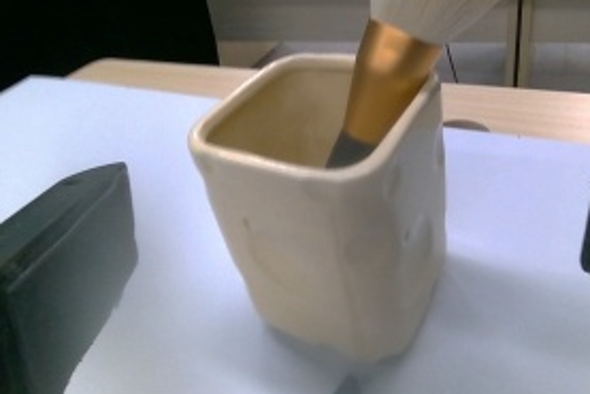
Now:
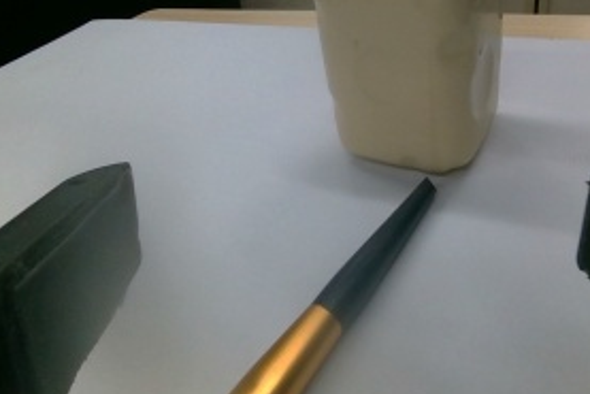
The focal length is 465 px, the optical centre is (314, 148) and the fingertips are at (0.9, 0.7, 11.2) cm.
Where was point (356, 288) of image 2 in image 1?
out of view
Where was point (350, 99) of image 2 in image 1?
[255, 276]
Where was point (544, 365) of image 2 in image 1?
out of view
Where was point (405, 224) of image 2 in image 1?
out of view
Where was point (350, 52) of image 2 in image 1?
[242, 231]
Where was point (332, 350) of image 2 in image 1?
out of view
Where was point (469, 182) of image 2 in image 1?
[406, 374]
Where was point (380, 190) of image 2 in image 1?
[299, 378]
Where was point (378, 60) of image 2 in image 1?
[276, 247]
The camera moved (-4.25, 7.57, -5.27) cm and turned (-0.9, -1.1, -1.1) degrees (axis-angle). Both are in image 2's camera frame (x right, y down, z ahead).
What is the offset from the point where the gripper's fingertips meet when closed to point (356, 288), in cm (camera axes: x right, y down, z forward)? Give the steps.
In image 1: out of view, so can't triangulate
Depth: about 19.0 cm
Right of the camera = (x - centre x) * depth / focal length = (356 - 314) * 19.0 / 465 = 1.7 cm
Down from the camera = (y - centre y) * depth / focal length = (288 - 148) * 19.0 / 465 = 5.7 cm
From the fingertips = (right, down, depth) - fingertips = (1.7, 5.7, 19.0) - (0.9, 0.7, 11.2) = (0.8, 5.0, 7.8) cm
Between the fingers? no
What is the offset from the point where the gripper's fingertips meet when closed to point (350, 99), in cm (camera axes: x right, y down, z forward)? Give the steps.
In image 1: (255, 276)
Lens distortion: small
With the camera's turn undone = (255, 276) rotated by (0.9, 1.1, 1.1) degrees = (262, 267)
Shift in y = 267 - 99 = 168 px
Pixels from centre = 267 - 148 = 119 px
Depth = (focal length * move down - pixels from centre * move ahead) / shift = (465 * 7.57 - 119 * (-5.27)) / 168 = (3520.05 - (-627.13)) / 168 = 4147.18 / 168 = 24.7 cm
Right of the camera = (x - centre x) * depth / focal length = (350 - 314) * 24.7 / 465 = 1.9 cm
Down from the camera = (y - centre y) * depth / focal length = (99 - 148) * 24.7 / 465 = -2.6 cm
From the fingertips = (right, down, depth) - fingertips = (1.9, -2.6, 24.7) - (0.9, 0.7, 11.2) = (1.0, -3.3, 13.5) cm
Between the fingers? no
